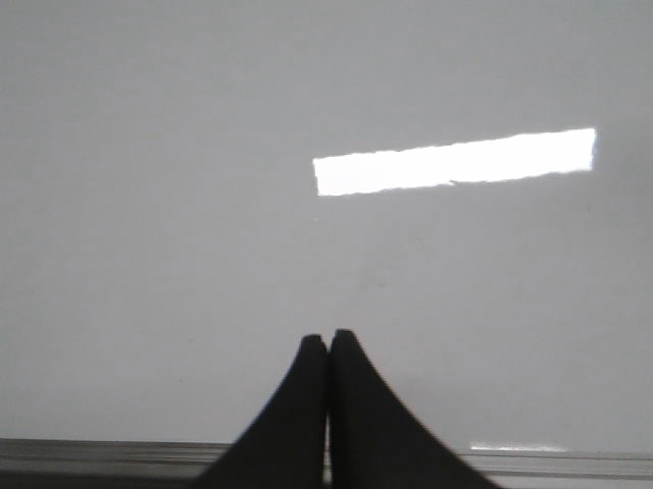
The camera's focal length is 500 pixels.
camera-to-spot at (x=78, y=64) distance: 0.374 metres
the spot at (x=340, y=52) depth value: 0.339 metres
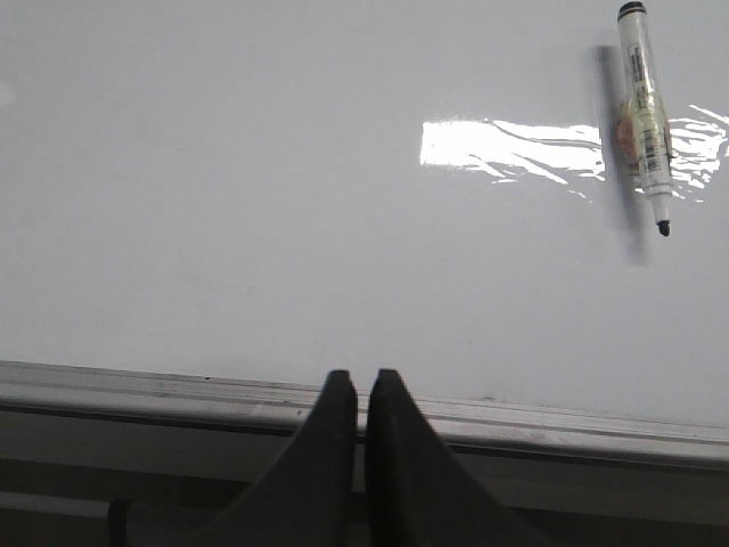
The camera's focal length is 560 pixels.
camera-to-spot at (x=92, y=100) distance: 0.329 metres
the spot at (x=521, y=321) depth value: 0.293 metres
